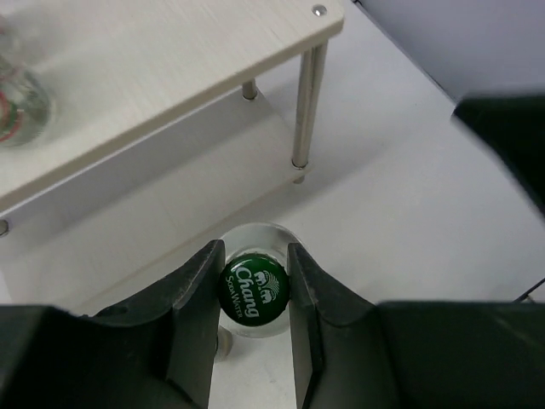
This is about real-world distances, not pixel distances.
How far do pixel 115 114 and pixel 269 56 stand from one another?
12.9 cm

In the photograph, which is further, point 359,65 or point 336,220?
point 359,65

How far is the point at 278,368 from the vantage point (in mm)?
503

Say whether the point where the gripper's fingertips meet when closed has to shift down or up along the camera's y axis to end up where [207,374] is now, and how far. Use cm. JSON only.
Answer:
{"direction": "down", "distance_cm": 4.0}

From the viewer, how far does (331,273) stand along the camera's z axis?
0.55 metres

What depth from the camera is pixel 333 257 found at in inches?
21.99

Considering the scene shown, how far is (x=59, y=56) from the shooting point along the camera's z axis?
272mm

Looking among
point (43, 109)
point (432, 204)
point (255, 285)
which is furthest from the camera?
point (432, 204)

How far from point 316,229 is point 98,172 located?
1.246ft

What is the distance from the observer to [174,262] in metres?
0.56

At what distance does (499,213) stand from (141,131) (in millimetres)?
602

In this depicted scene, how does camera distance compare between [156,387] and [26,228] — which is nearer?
[156,387]

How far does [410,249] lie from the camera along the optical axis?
0.56 meters

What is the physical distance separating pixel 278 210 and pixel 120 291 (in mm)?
298

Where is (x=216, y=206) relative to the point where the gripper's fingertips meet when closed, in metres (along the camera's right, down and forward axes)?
(-0.077, -0.021, 0.377)

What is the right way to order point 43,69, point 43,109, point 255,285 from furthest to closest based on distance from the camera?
point 43,69 → point 43,109 → point 255,285

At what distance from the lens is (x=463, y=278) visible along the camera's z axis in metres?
0.54

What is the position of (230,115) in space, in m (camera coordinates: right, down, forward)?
(-0.068, -0.165, 0.583)

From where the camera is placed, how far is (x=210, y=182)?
540 mm

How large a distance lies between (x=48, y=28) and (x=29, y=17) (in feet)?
0.08

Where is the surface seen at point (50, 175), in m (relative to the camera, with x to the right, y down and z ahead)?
(-0.160, -0.024, 0.241)

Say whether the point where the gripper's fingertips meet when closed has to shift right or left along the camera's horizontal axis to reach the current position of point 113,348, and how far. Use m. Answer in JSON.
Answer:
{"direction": "left", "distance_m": 0.018}

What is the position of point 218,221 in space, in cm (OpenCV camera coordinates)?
(-7.9, 1.8, 51.9)

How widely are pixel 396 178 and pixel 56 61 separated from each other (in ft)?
1.74

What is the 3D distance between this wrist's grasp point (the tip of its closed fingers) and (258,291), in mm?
28

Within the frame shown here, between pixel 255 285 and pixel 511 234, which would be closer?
pixel 255 285

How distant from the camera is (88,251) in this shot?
50.6 cm
